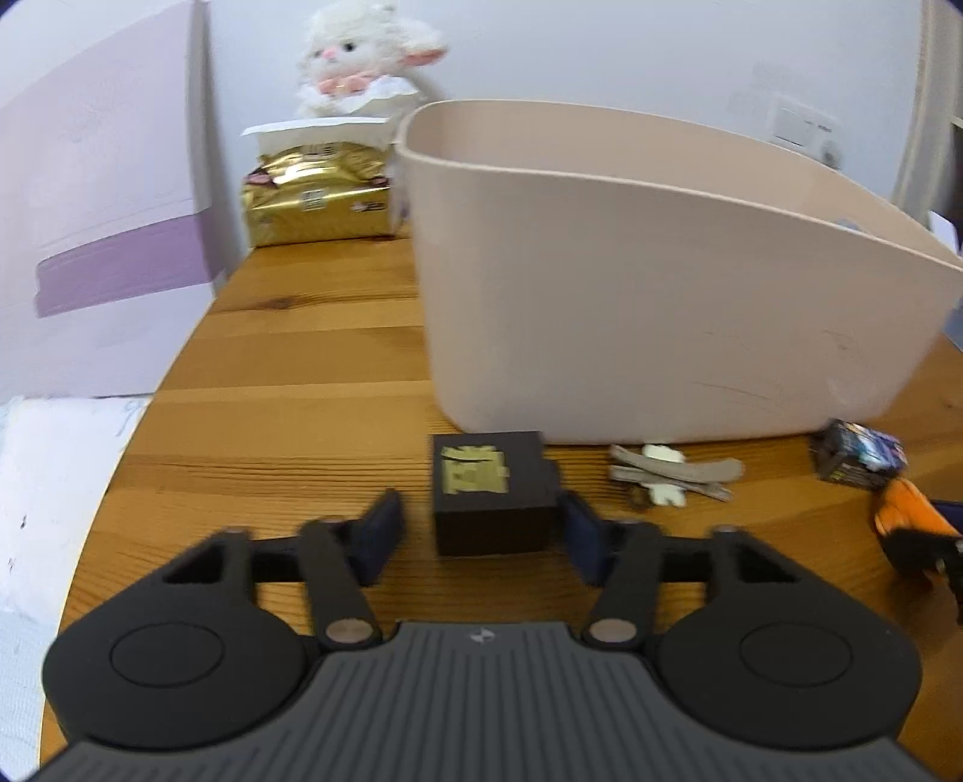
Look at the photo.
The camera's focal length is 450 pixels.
**Question:** distance from the beige bin near (x=623, y=275) to the black cube near (x=493, y=484)?
**Answer:** 0.073 meters.

**Question:** How much jaw opening does the black cube near (x=493, y=484) require?
**Answer:** 0.039 meters.

**Question:** How far back from the lens is the black cube near (x=493, y=484)?
**Answer:** 0.136 meters.

**Question:** How far does the beige bin lie from the point of view of this shot?
**Answer:** 0.119 meters.

